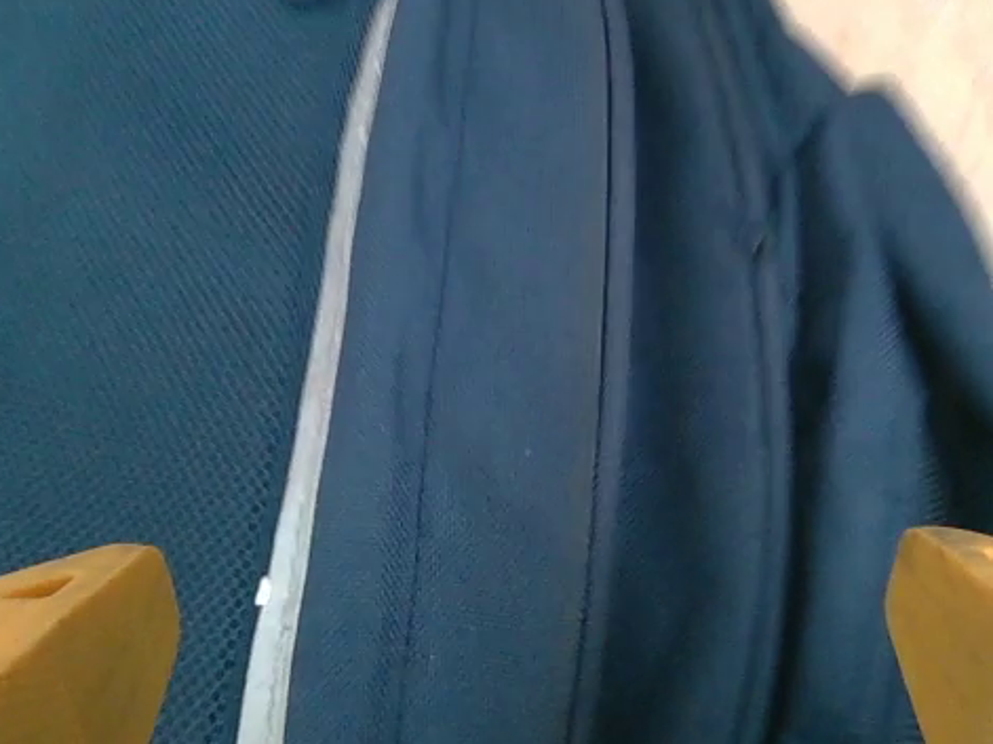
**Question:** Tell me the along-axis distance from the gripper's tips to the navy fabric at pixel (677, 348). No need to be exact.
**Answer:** 6 cm

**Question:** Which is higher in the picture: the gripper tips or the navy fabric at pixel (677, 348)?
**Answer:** The navy fabric at pixel (677, 348)

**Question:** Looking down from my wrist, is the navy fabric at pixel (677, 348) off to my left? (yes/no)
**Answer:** No

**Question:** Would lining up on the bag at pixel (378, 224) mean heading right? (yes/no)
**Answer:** No

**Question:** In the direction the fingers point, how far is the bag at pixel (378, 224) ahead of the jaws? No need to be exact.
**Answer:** 8 cm

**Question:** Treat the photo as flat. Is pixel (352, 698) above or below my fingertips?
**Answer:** Below

